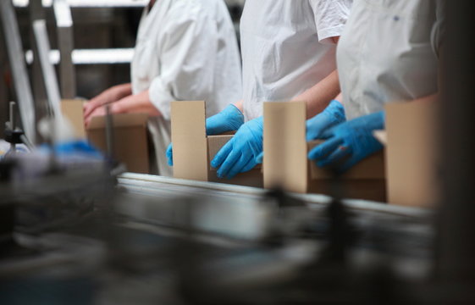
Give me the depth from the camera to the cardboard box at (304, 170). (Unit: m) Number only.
2.141

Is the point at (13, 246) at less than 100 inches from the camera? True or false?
True.

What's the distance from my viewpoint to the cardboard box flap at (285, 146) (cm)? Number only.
217.6

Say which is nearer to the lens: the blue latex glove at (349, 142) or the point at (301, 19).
blue latex glove at (349, 142)

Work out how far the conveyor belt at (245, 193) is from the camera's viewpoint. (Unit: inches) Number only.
90.6

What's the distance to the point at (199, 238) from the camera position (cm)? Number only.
196.8

